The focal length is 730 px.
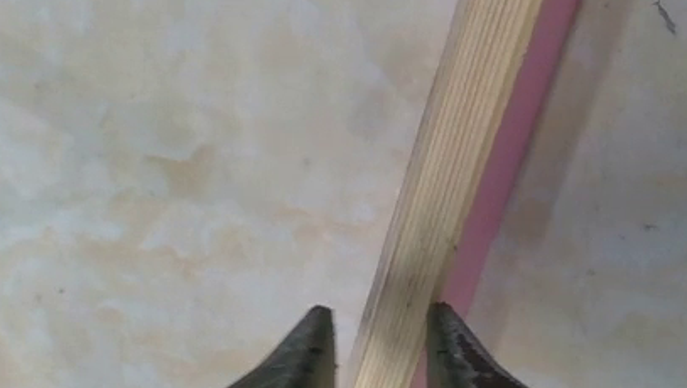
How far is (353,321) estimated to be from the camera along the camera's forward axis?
0.599 feet

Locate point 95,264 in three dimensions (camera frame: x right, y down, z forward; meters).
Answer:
(-0.078, 0.022, 0.236)

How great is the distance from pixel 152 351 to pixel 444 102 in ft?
0.42

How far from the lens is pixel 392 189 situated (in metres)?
0.17

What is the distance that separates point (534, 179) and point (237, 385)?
0.08 meters

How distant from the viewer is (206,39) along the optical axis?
194 mm

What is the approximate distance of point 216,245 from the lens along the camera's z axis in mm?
205

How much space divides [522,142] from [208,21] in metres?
0.09

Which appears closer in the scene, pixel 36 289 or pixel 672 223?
pixel 672 223

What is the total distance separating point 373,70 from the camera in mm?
167

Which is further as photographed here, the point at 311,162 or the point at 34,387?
the point at 34,387

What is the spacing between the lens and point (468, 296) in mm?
161

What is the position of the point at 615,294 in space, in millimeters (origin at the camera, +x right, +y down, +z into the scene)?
(55, 20, 144)

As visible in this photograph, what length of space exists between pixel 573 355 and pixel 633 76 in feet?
0.19

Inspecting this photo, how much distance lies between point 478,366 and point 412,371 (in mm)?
63

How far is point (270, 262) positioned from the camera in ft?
0.64

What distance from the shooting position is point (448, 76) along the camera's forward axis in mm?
151

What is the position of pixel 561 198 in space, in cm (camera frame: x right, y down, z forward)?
(4.5, 0.1, 14.7)

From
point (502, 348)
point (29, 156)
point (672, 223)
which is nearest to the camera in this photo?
point (672, 223)

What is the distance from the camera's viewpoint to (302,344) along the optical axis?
0.385ft

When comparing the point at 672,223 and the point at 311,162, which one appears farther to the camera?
the point at 311,162

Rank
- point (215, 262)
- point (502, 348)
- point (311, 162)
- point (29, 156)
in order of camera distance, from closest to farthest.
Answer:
1. point (502, 348)
2. point (311, 162)
3. point (215, 262)
4. point (29, 156)

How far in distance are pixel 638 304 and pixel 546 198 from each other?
0.093 ft
